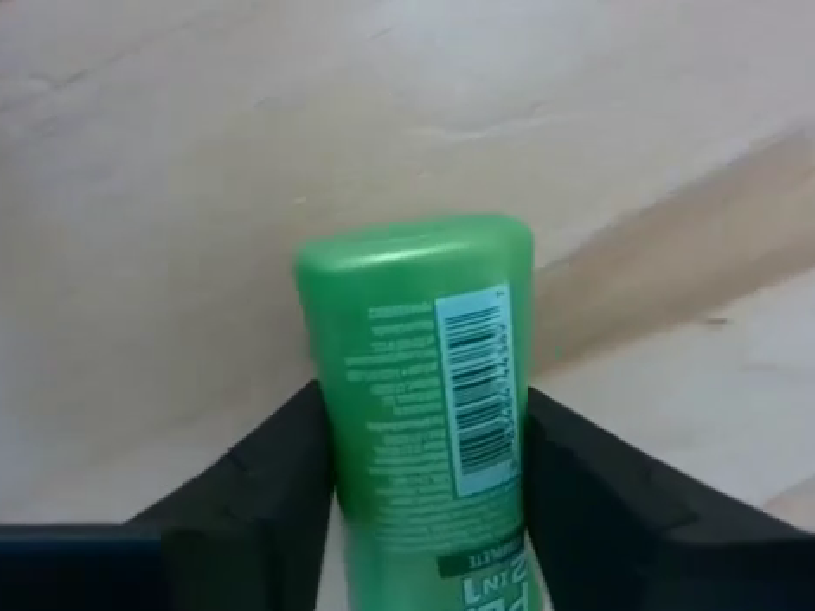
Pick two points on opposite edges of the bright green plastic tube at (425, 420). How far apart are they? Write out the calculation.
True size ≈ 2.9 cm
Opposite edges: (331, 423), (525, 418)
Size in the image = √((525 - 331)² + (423 - 418)²) = 194 px
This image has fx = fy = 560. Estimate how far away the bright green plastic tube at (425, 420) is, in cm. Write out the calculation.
Depth = focal length × true size / size in the image = 560 × 2.9 / 194 = 8.4 cm
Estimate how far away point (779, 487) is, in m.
0.114
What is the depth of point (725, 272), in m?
0.099
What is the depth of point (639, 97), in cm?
8.9
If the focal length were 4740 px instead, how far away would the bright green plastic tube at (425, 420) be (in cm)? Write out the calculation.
Depth = focal length × true size / size in the image = 4740 × 2.9 / 194 = 70.9 cm
